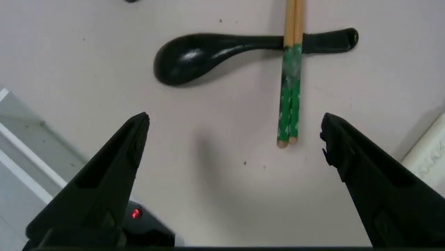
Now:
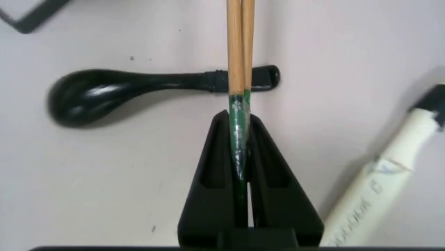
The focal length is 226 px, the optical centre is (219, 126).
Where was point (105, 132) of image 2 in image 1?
[194, 92]
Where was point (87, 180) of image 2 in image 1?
[181, 131]
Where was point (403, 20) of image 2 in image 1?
out of view
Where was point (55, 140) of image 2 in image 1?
[153, 97]
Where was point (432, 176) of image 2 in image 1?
out of view
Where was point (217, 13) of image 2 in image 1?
out of view
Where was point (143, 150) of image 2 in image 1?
[227, 108]
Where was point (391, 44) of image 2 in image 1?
out of view
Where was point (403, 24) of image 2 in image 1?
out of view
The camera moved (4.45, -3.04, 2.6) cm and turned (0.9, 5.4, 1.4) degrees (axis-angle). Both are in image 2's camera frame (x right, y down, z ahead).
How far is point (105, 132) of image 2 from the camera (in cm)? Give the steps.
In image 1: (194, 92)
Lens distortion: small
With the camera's turn undone = (194, 92) rotated by (-0.9, -5.4, -1.4) degrees = (171, 96)
Parallax in x = 171 − 105 = 66 px
Pixels from centre = 171 − 219 = -48 px
Depth = (focal length × move right − pixels from centre × move ahead) ÷ parallax = (226 × 4.45 − (-48) × 2.6) ÷ 66 = (1005.7 − (-124.8)) ÷ 66 = 1130.5 ÷ 66 = 17.1 cm
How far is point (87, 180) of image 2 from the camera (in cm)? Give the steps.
In image 1: (181, 131)
Lens distortion: small
With the camera's turn undone = (181, 131) rotated by (-0.9, -5.4, -1.4) degrees = (159, 136)
Parallax in x = 159 − 87 = 72 px
Pixels from centre = 159 − 219 = -60 px
Depth = (focal length × move right − pixels from centre × move ahead) ÷ parallax = (226 × 4.45 − (-60) × 2.6) ÷ 72 = (1005.7 − (-156)) ÷ 72 = 1161.7 ÷ 72 = 16.1 cm
